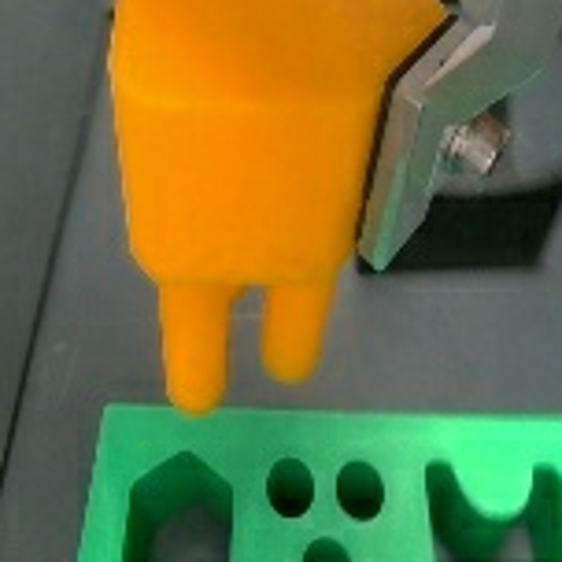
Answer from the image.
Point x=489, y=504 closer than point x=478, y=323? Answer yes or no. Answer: Yes
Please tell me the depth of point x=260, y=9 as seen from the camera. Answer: Roughly 12.0 centimeters
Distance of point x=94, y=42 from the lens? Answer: Roughly 48.7 centimeters
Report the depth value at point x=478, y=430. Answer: Roughly 28.3 centimeters
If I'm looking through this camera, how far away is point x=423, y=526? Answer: Roughly 26.3 centimeters
